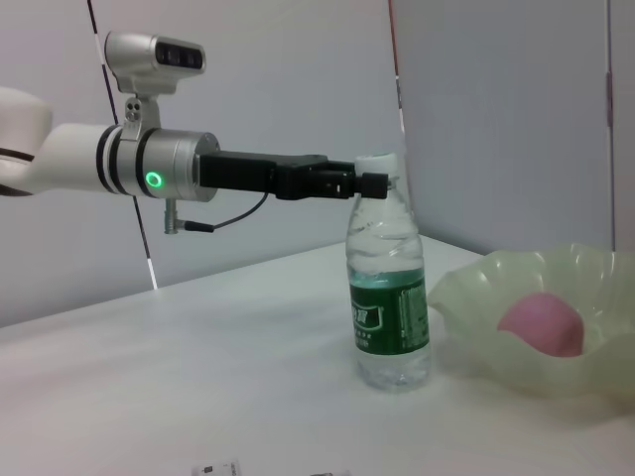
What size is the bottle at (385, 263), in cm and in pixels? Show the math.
Actual size: about 17.9 cm
Edges: (375, 156), (397, 389)
Size in pixels = sqrt((397 - 375)^2 + (389 - 156)^2) = 234 px
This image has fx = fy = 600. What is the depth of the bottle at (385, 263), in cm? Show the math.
Distance from the camera = focal length * actual size / size in pixels = 600 * 17.9 / 234 = 45.9 cm
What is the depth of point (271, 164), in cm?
43.6
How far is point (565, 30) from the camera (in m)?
0.570
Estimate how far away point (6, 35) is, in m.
0.712
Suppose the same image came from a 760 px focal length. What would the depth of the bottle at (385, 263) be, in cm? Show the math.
Distance from the camera = focal length * actual size / size in pixels = 760 * 17.9 / 234 = 58.1 cm
